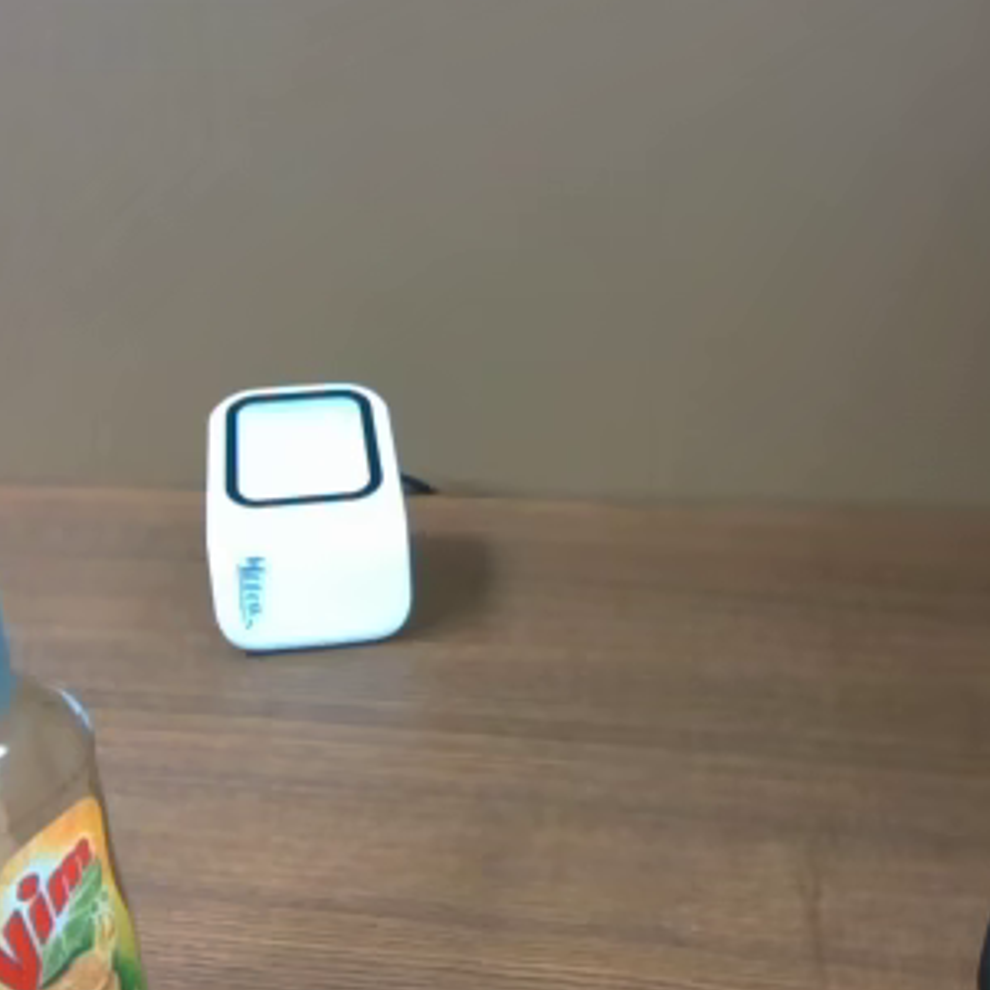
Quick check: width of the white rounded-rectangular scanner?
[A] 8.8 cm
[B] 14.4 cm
[A] 8.8 cm
